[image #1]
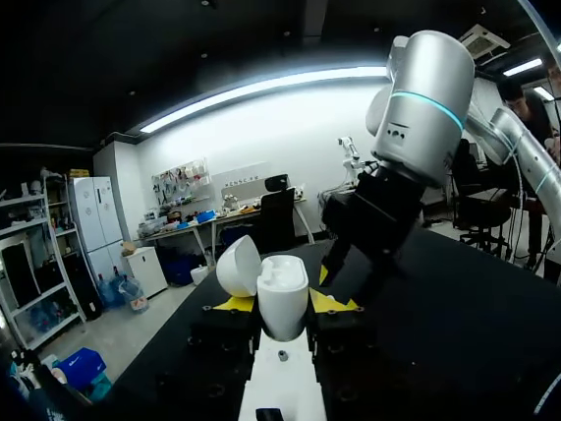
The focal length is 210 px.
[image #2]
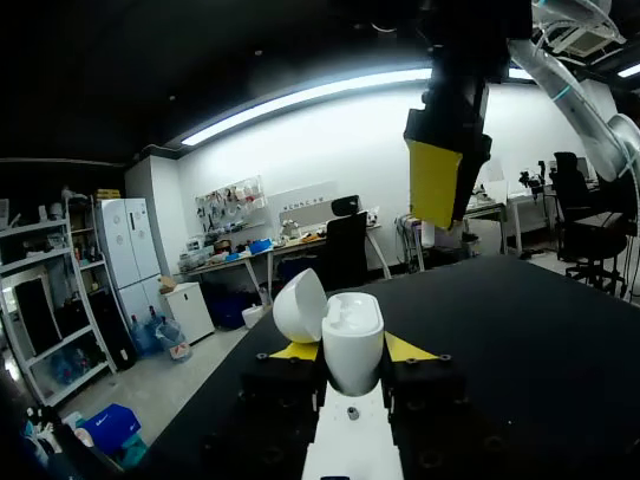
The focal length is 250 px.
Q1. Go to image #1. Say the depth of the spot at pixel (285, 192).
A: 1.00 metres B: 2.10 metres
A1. B: 2.10 metres

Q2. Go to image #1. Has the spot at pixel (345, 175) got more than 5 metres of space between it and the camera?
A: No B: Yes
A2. A: No

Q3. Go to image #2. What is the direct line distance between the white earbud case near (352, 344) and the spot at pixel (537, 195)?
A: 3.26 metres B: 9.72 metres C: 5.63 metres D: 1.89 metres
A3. A: 3.26 metres

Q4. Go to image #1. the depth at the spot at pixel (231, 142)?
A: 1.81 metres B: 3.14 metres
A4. B: 3.14 metres

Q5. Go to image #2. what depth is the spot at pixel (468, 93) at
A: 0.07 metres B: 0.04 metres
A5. A: 0.07 metres

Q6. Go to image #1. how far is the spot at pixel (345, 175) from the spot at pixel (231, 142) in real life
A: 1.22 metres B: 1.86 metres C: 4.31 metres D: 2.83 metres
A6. B: 1.86 metres

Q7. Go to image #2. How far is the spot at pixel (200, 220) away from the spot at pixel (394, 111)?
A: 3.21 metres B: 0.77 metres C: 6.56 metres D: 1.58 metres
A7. A: 3.21 metres

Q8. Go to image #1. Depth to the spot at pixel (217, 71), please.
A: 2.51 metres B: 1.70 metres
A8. A: 2.51 metres

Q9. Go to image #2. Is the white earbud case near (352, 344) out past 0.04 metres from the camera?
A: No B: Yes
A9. B: Yes

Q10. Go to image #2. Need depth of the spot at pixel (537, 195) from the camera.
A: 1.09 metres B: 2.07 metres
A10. B: 2.07 metres

